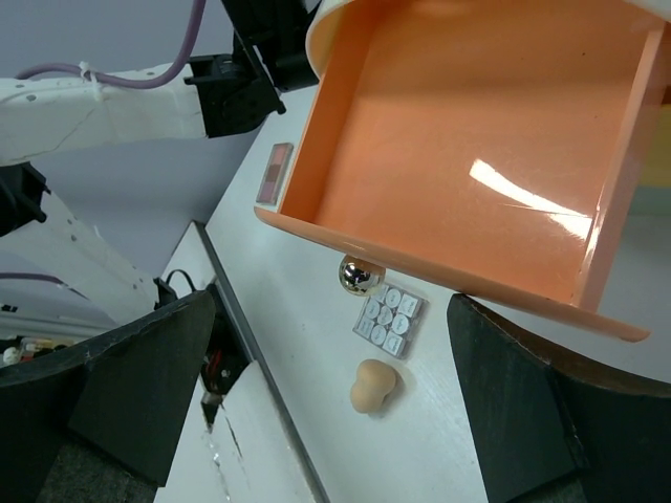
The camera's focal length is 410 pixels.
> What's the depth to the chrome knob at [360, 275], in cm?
That's 19.6 cm.
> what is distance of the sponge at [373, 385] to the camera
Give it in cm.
It's roughly 38.6 cm from the lens.
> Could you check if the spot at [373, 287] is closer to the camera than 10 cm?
No.
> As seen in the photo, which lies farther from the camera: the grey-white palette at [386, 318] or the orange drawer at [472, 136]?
Looks like the grey-white palette.
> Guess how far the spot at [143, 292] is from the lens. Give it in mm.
I'd say 530 mm.
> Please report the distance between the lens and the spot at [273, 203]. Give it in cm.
Around 65.6 cm.
